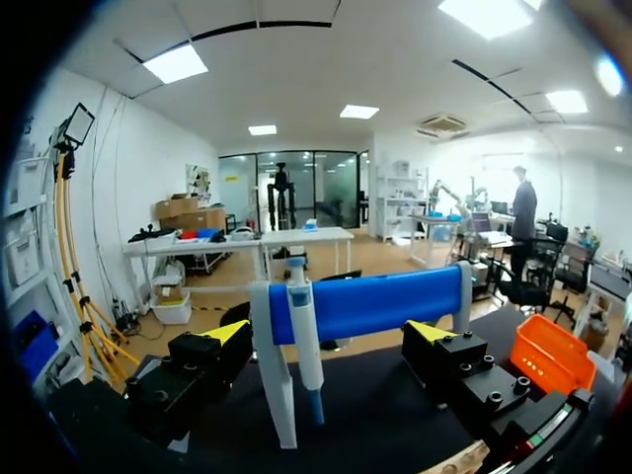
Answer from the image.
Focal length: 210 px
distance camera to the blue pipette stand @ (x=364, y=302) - 0.8 feet
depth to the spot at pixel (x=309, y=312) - 0.6 feet
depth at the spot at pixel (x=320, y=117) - 11.5 feet
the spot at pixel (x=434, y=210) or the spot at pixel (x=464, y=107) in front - the spot at pixel (x=464, y=107)
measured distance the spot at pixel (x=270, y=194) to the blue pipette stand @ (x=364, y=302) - 9.9 feet
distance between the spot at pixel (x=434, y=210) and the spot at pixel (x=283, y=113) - 10.5 feet
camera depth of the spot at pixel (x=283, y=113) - 10.5 feet
